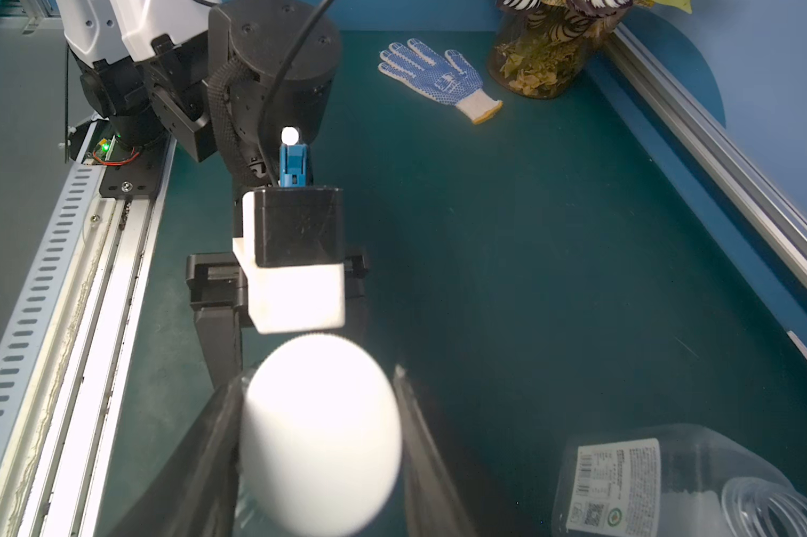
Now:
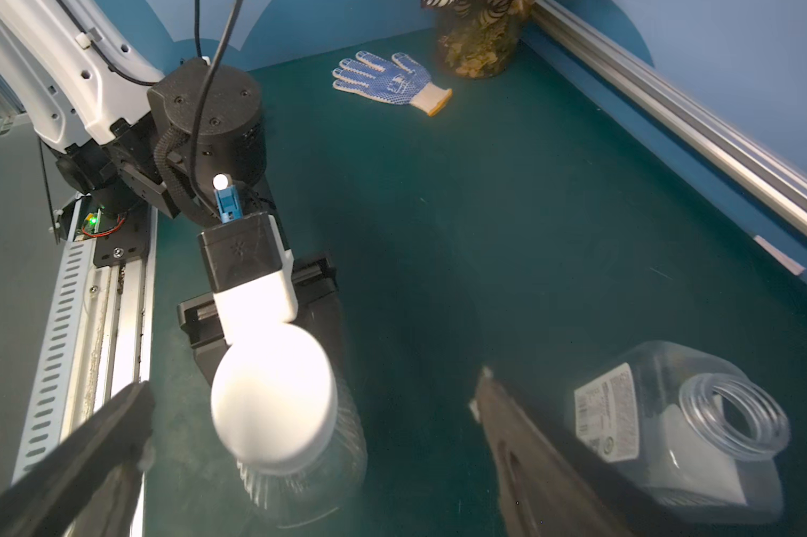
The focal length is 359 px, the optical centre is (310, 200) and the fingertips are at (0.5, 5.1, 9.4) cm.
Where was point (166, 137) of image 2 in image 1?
[226, 67]
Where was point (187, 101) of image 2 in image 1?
[256, 32]
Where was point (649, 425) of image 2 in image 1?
[675, 512]
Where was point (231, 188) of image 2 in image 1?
[302, 147]
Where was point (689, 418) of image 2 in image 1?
[729, 520]
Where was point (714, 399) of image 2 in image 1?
[764, 510]
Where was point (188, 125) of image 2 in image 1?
[254, 60]
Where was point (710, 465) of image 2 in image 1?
out of view
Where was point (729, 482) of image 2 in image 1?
out of view
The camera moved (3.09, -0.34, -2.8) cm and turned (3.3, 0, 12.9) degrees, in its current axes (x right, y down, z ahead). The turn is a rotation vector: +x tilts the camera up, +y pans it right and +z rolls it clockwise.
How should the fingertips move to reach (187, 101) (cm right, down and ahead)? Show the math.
Match in image 1: (256, 32)
Lens distortion: small
With the camera's turn undone = (256, 32) rotated by (-3.3, 0, -12.9) degrees = (224, 72)
Disparity in x = 224 - 187 = 37 px
Pixels from centre = 224 - 310 = -86 px
Depth = (focal length * move right - pixels from centre * move ahead) / disparity = (359 * 3.09 - (-86) * (-2.8)) / 37 = (1109.31 - 240.8) / 37 = 868.51 / 37 = 23.5 cm
Right of the camera ~ -8.1 cm
Down from the camera ~ -6.0 cm
From the fingertips = (right, down, depth) - fingertips = (-8.1, -6.0, 23.5) - (0.5, 5.1, 9.4) = (-8.6, -11.1, 14.1) cm
Between the fingers? no
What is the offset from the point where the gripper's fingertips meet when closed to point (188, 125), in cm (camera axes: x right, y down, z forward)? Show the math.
Match in image 1: (254, 60)
Lens distortion: small
With the camera's turn undone = (254, 60) rotated by (-3.3, 0, -12.9) degrees = (228, 99)
Disparity in x = 228 - 188 = 40 px
Pixels from centre = 228 - 310 = -82 px
Depth = (focal length * move right - pixels from centre * move ahead) / disparity = (359 * 3.09 - (-82) * (-2.8)) / 40 = (1109.31 - 229.6) / 40 = 879.71 / 40 = 22.0 cm
Right of the camera ~ -7.5 cm
Down from the camera ~ -4.3 cm
From the fingertips = (right, down, depth) - fingertips = (-7.5, -4.3, 22.0) - (0.5, 5.1, 9.4) = (-8.0, -9.4, 12.6) cm
Between the fingers? no
